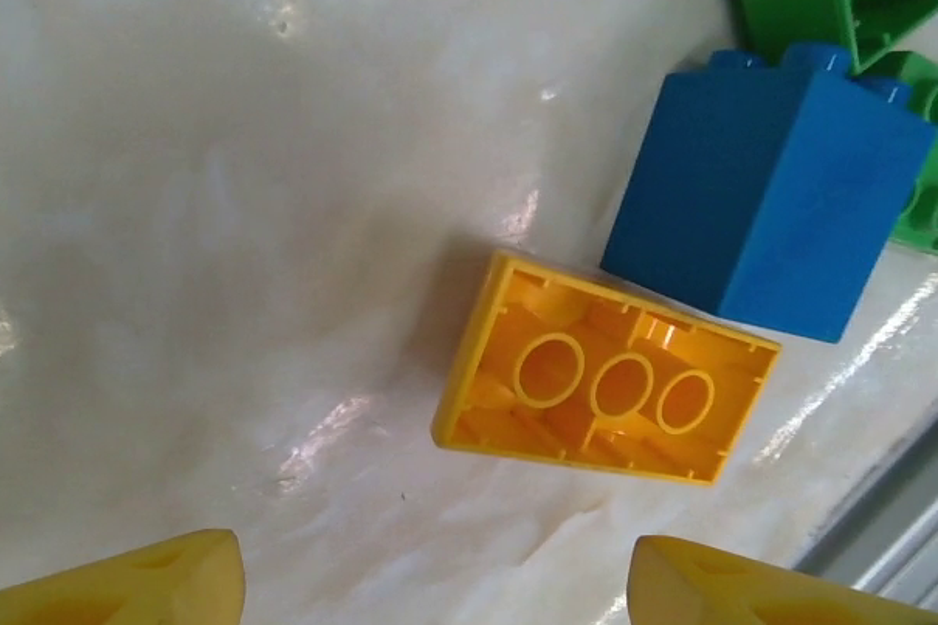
Viewing this image upside down (turned, not mirrored), which side of the upturned orange brick near 606,382 is the blue brick near 768,203 on, right or left? -> Left
Imagine looking back at the camera from the far side of the scene. Would the blue brick near 768,203 be on your left or right compared to the upturned orange brick near 606,382? -> Left
